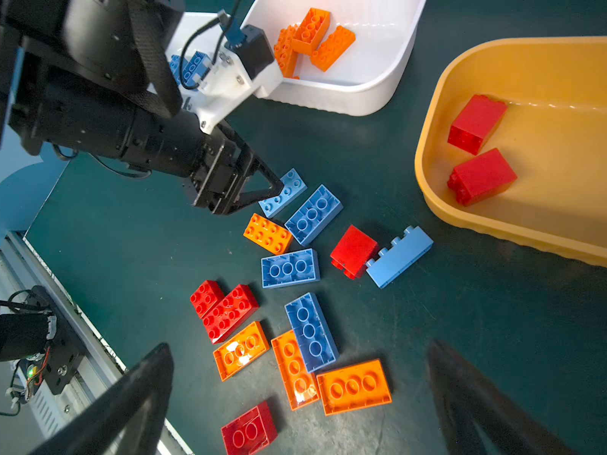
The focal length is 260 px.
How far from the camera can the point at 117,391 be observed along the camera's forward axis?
0.219 feet

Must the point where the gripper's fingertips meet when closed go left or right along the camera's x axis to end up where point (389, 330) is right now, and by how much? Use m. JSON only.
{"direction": "right", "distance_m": 0.090}

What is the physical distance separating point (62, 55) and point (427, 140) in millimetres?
274

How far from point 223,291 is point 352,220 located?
0.188m

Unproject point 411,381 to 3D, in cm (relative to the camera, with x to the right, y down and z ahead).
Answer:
(10.0, 13.4, 24.9)

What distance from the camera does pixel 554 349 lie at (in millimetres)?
225

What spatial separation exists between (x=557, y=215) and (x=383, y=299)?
0.172m

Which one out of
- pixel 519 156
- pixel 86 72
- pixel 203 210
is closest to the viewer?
pixel 86 72

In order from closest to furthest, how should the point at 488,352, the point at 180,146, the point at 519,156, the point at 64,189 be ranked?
the point at 180,146 → the point at 488,352 → the point at 519,156 → the point at 64,189

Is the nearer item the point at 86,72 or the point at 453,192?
the point at 86,72

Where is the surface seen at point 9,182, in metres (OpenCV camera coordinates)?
(-0.628, -0.089, 0.506)

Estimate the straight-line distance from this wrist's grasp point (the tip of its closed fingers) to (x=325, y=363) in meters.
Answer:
0.176

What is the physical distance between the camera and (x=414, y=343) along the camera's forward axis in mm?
256

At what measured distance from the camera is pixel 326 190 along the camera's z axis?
302 millimetres

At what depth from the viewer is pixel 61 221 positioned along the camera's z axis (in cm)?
49.7

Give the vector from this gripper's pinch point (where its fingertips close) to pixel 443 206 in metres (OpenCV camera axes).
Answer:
(0.123, -0.064, 0.127)

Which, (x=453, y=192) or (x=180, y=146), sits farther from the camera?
(x=453, y=192)

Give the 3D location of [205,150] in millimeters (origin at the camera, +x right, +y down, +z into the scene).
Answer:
(-90, -65, 226)

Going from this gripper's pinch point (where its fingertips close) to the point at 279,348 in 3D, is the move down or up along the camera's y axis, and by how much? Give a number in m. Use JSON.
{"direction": "down", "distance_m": 0.077}

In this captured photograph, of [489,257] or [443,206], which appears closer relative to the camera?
[443,206]

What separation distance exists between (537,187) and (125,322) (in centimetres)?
53.5

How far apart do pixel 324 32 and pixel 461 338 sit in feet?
1.351

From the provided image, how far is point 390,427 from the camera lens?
245 mm

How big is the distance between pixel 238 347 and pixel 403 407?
0.179 meters

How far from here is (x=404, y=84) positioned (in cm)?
33.2

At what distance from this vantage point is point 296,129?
368mm

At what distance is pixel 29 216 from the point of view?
0.561 metres
